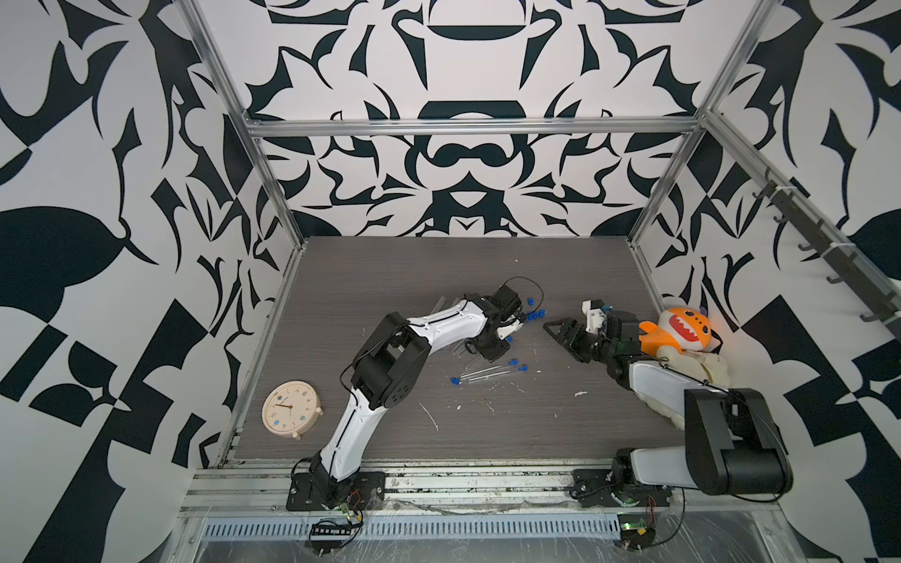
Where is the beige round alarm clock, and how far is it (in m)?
(292, 408), 0.838 m
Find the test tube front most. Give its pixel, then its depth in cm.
(523, 368), 93.0 cm
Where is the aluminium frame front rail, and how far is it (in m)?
(209, 490), 0.763 m
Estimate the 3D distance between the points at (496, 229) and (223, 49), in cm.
88.7
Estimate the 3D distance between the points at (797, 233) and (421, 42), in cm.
86.8
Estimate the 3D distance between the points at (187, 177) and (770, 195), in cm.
121.4
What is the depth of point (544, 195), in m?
1.168
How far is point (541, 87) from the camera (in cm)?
90.1
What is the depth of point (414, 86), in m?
0.900
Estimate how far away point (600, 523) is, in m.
0.715
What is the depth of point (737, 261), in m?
0.847
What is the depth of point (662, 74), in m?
0.878
